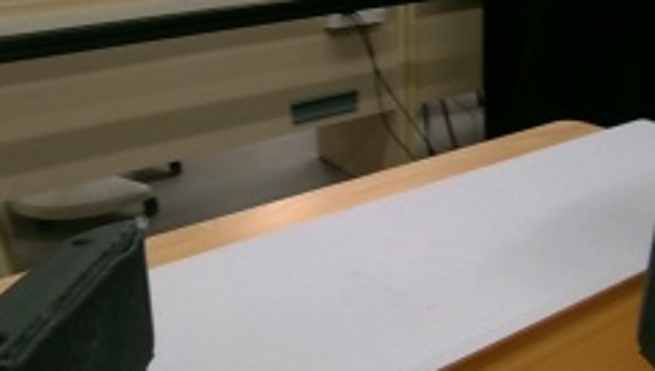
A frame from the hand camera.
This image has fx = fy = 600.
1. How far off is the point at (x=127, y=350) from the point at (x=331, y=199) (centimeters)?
49.9 cm
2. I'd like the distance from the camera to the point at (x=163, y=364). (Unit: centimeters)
34.4 cm
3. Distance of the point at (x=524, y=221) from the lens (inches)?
18.7 in
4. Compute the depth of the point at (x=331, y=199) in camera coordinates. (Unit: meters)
0.586 m
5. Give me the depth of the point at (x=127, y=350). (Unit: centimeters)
8.7 cm
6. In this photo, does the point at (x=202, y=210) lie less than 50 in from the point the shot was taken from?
nope
